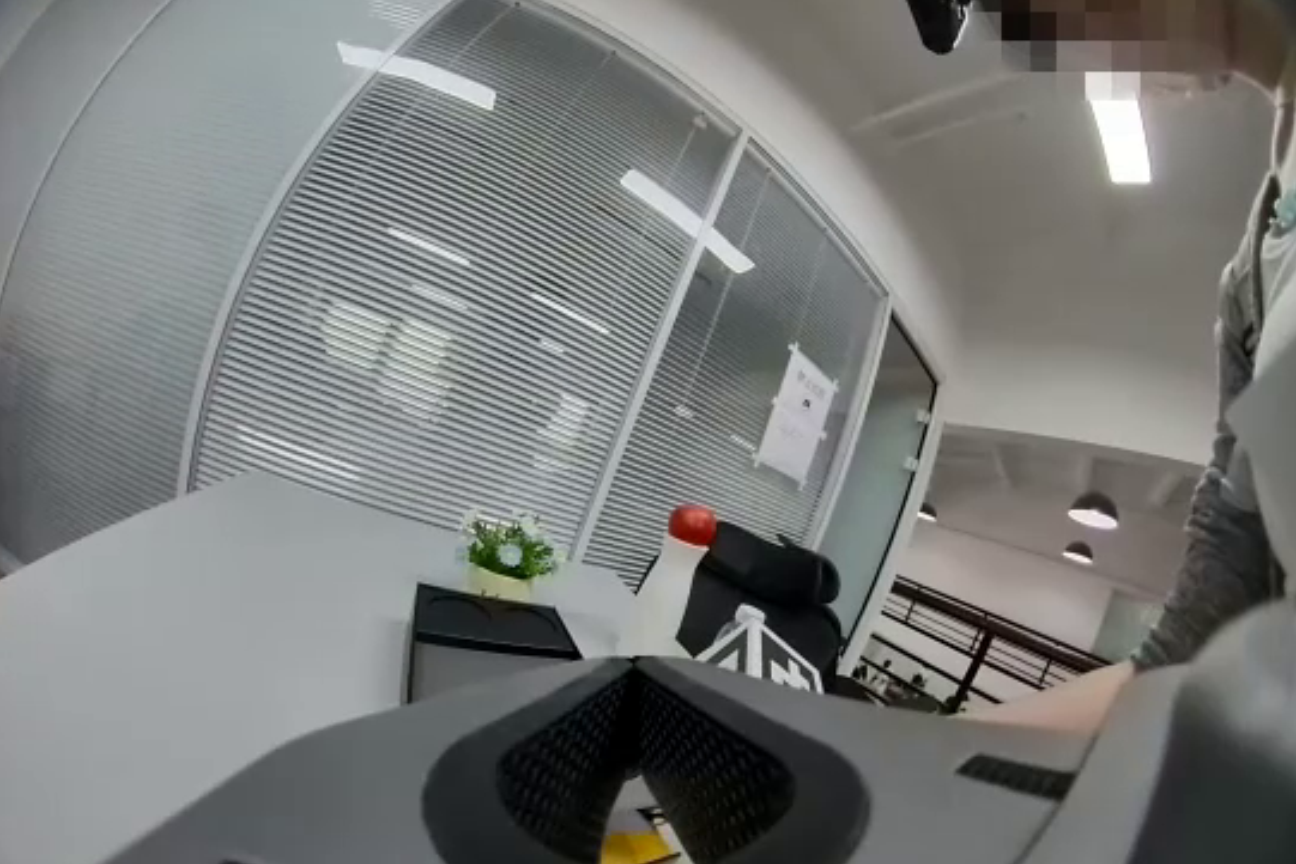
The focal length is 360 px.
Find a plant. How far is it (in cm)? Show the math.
Location: (516, 549)
Edge pixels: (463, 546), (552, 546)
Size in the image = 552 - 463 = 89 px
Physical size ≈ 14.7 cm
Depth = focal length * physical size / size in the image = 360 * 14.7 / 89 = 59.5 cm
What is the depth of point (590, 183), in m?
0.896
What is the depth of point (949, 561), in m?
3.727
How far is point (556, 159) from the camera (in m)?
0.839
